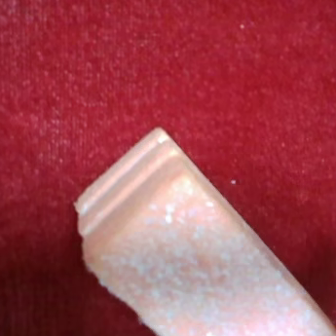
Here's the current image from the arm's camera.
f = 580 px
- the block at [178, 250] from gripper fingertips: 1.2 centimetres.
